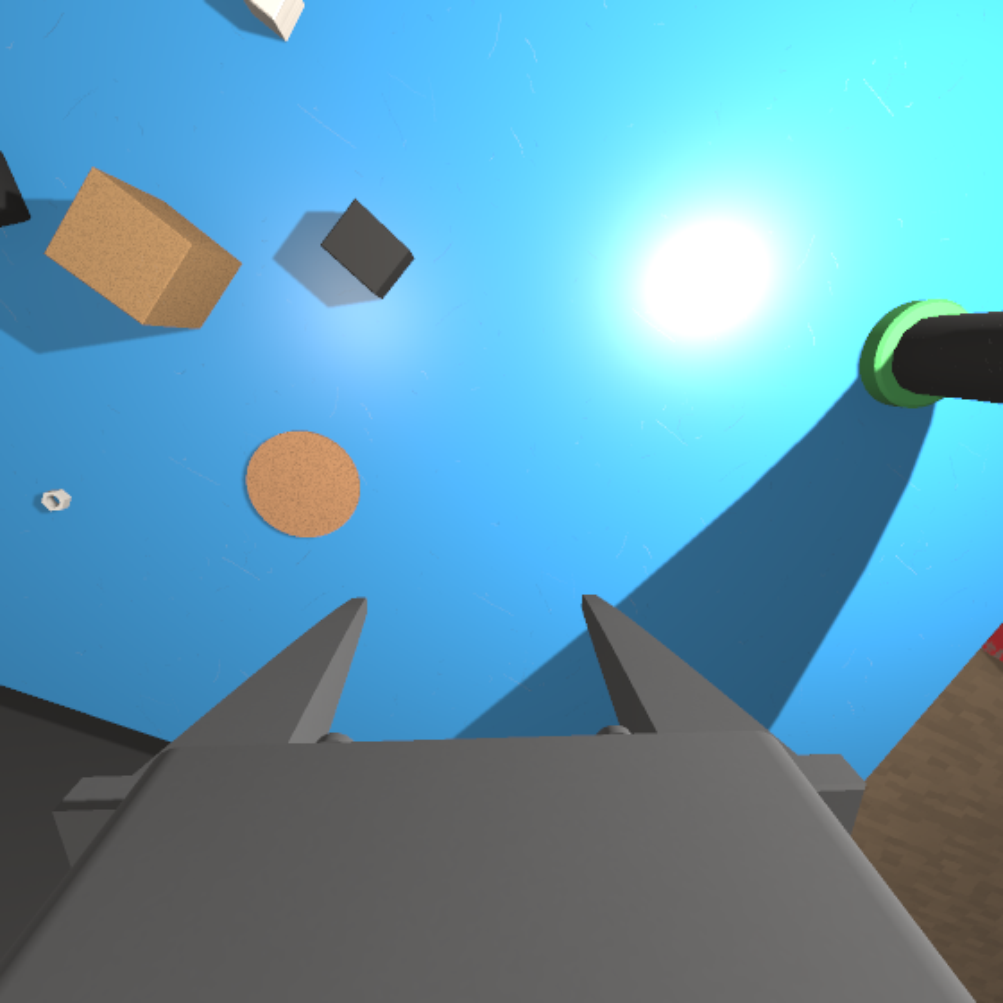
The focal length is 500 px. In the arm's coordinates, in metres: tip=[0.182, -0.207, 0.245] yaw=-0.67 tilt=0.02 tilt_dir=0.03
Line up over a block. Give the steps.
Block: at (368, 249)
Spot straight below the gripper: (468, 425)
Error right in the image ≈ -0.070 m
Error up in the image ≈ 0.131 m
Image right, in the arm's axes = (cos(yaw), sin(yaw)) = (cos(-0.67), sin(-0.67)) = (0.784, -0.621)
Image up, in the arm's axes = (-sin(yaw), cos(yaw)) = (0.621, 0.784)
Move = error right · image right + error up · image up = -0.070 · (0.784, -0.621) + 0.131 · (0.621, 0.784) = (0.026, 0.146) m
New position = tip + move = (0.182, -0.207) + (0.026, 0.146) = (0.208, -0.061) m
Length of the move = √(0.026² + 0.146²) = 0.148 m
Already lined up (within 0.02 m)? 0.148 ≥ 0.02, so no
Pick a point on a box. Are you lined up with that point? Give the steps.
Box: at (142, 255)
Spot straight below the gripper: (468, 425)
Error right in the image ≈ -0.203 m
Error up in the image ≈ 0.118 m
Image right, in the arm's axes = (cos(yaw), sin(yaw)) = (cos(-0.67), sin(-0.67)) = (0.784, -0.621)
Image up, in the arm's axes = (-sin(yaw), cos(yaw)) = (0.621, 0.784)
Move = error right · image right + error up · image up = -0.203 · (0.784, -0.621) + 0.118 · (0.621, 0.784) = (-0.086, 0.219) m
New position = tip + move = (0.182, -0.207) + (-0.086, 0.219) = (0.096, 0.012) m
Length of the move = √((-0.086)² + 0.219²) = 0.235 m
Lined up (within 0.02 m)? 0.235 ≥ 0.02, so no
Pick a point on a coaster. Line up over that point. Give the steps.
Coaster: at (303, 484)
Spot straight below the gripper: (468, 425)
Error right in the image ≈ -0.144 m
Error up in the image ≈ -0.050 m
Image right, in the arm's axes = (cos(yaw), sin(yaw)) = (cos(-0.67), sin(-0.67)) = (0.784, -0.621)
Image up, in the arm's axes = (-sin(yaw), cos(yaw)) = (0.621, 0.784)
Move = error right · image right + error up · image up = -0.144 · (0.784, -0.621) + (-0.050) · (0.621, 0.784) = (-0.144, 0.050) m
New position = tip + move = (0.182, -0.207) + (-0.144, 0.050) = (0.038, -0.157) m
Length of the move = √((-0.144)² + 0.050²) = 0.152 m
Already lined up (within 0.02 m)? 0.152 ≥ 0.02, so no
